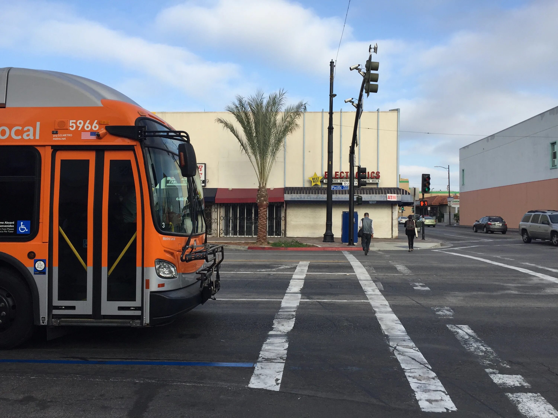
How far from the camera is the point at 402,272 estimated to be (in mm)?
13148

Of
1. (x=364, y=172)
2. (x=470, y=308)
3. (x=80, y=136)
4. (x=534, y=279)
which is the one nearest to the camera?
(x=80, y=136)

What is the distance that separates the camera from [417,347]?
609cm

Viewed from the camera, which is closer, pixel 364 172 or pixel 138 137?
pixel 138 137

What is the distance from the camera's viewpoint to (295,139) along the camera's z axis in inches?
1222

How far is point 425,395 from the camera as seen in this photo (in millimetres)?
4516

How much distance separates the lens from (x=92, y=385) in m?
4.73

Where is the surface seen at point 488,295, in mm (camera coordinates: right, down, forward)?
(4406, 1825, 9758)

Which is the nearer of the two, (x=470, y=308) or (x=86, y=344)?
(x=86, y=344)

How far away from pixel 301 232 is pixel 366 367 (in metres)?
25.4

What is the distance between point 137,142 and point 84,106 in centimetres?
83

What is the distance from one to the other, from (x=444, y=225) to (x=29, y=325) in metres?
66.8

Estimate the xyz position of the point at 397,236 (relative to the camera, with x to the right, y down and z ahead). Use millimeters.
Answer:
(8044, 1896, 31484)

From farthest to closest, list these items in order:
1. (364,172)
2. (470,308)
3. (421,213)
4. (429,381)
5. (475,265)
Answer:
(421,213) > (364,172) > (475,265) > (470,308) > (429,381)

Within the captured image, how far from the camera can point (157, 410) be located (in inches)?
163

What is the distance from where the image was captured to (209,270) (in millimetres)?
6629

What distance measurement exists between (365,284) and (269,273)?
2.92 m

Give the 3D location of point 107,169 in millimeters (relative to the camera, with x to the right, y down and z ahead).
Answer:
(-2116, -483, 5738)

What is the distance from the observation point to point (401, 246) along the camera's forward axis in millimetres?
23484

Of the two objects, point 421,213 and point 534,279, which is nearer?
point 534,279

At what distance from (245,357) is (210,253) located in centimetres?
161

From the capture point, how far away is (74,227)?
5.70m

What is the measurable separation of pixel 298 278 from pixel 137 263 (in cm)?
653
